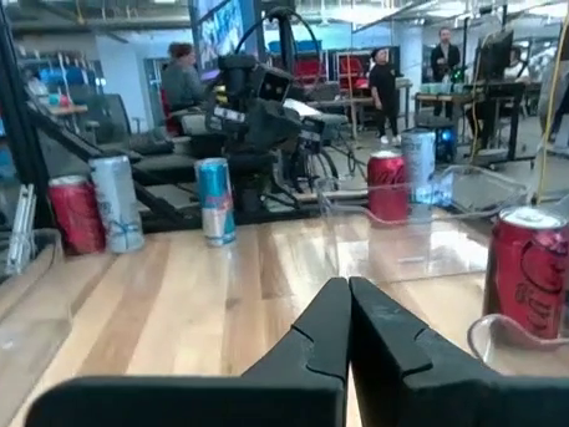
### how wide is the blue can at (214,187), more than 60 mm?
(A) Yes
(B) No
(B) No

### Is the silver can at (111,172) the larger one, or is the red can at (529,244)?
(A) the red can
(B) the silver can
(B) the silver can

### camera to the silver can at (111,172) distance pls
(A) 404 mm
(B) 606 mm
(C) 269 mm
(B) 606 mm

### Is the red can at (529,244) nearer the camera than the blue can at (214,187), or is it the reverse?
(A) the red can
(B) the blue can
(A) the red can

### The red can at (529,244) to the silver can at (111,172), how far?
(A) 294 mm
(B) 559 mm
(B) 559 mm

